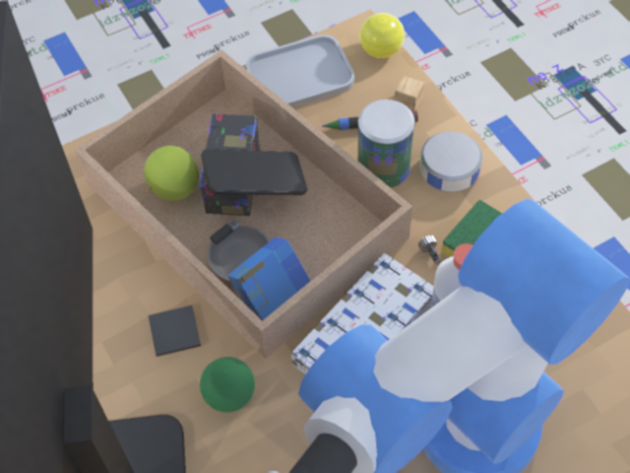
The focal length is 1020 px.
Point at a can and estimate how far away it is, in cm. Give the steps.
Position in the image: (450, 162)
Opposite edges: (421, 155), (480, 167)
Span in the image = √((480 - 421)² + (167 - 155)²) = 60 px
Real span ≈ 8.2 cm
Distance from the camera = focal length · real span / span in the image = 1020 · 8.2 / 60 = 139.4 cm
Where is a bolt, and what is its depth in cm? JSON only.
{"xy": [429, 247], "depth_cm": 135.0}
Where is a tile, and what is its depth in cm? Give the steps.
Position in the image: (174, 330)
Opposite edges: (152, 336), (196, 325)
Span in the image = √((196 - 152)² + (336 - 325)²) = 45 px
Real span ≈ 5.7 cm
Distance from the camera = focal length · real span / span in the image = 1020 · 5.7 / 45 = 129.2 cm
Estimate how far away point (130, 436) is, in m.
1.223
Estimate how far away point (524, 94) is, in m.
2.309
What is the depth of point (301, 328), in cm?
130.8
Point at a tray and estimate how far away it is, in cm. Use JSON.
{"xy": [303, 70], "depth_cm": 154.1}
